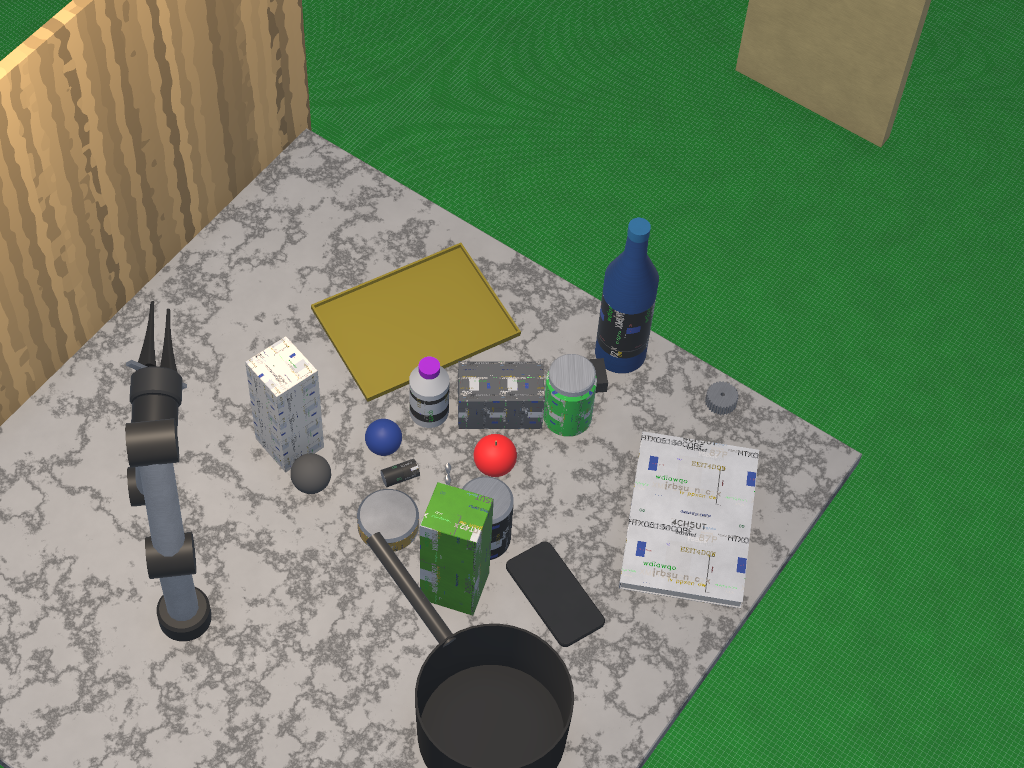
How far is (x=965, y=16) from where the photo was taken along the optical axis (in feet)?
14.42

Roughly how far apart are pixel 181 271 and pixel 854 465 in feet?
3.40

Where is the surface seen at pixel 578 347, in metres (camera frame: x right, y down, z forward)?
(0.098, -0.054, 2.856)

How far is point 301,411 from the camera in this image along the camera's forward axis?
262.8cm

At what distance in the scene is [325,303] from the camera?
2879mm

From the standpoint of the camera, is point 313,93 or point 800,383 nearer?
point 800,383

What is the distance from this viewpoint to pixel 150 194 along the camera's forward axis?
2.76m

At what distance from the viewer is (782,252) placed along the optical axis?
4006 millimetres

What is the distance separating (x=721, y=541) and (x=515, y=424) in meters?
0.34

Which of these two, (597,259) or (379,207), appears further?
(597,259)

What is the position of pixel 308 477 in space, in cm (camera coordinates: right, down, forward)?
(-28.0, 12.8, 266.0)

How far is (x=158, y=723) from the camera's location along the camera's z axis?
8.226 feet

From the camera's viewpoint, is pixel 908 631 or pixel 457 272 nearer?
pixel 457 272

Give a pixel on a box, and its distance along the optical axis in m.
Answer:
(500, 395), 2.715 m

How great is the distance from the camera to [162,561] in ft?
7.92

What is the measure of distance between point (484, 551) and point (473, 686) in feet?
0.59

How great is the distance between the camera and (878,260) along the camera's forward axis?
400.4 cm

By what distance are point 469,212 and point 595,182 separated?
280 mm
